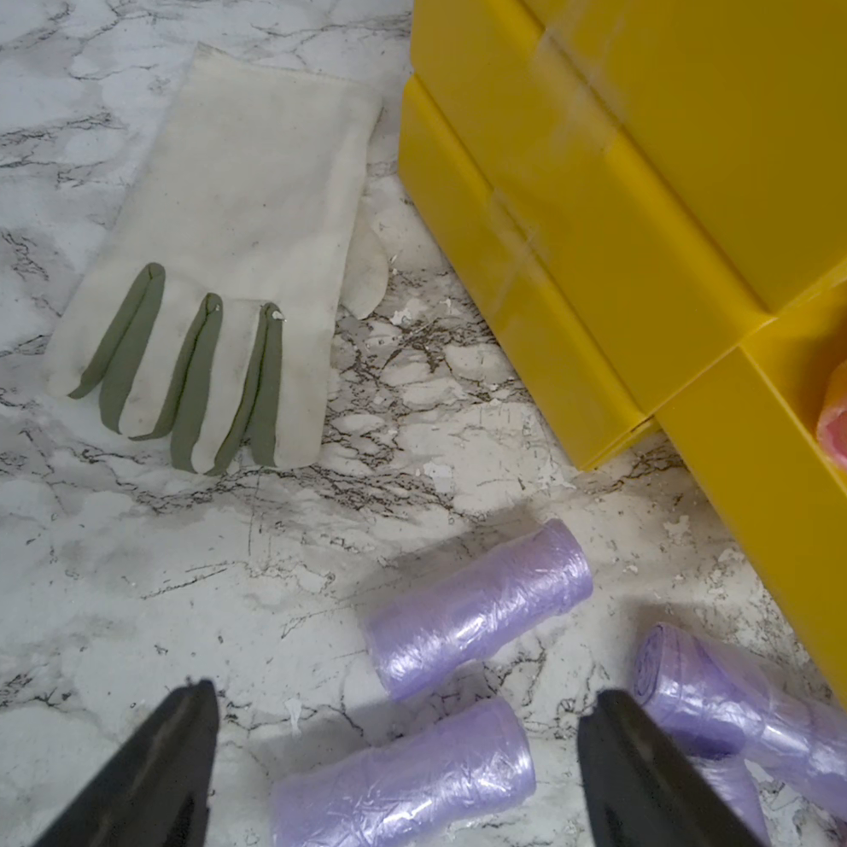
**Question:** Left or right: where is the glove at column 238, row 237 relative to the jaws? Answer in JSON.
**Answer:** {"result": "left"}

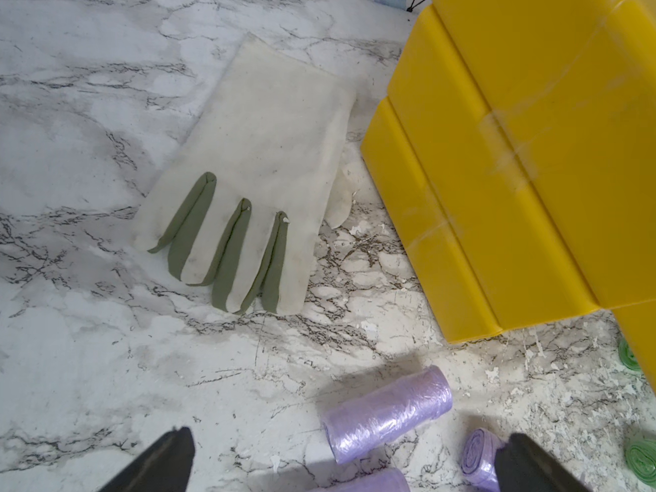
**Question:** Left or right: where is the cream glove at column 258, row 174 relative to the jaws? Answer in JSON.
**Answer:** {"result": "left"}

